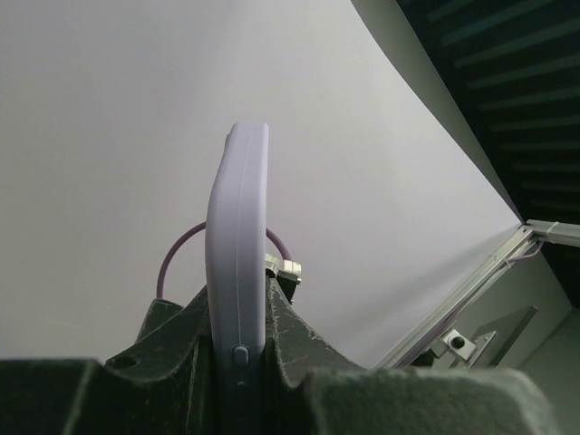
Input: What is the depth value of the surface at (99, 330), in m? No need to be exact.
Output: about 0.66 m
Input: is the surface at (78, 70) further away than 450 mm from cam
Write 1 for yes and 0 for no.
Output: 1
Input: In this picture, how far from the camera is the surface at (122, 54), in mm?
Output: about 642 mm
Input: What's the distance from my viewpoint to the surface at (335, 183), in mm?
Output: about 762 mm
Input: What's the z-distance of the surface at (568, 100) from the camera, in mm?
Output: about 2259 mm
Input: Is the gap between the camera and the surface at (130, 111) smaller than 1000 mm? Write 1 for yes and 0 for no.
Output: 1
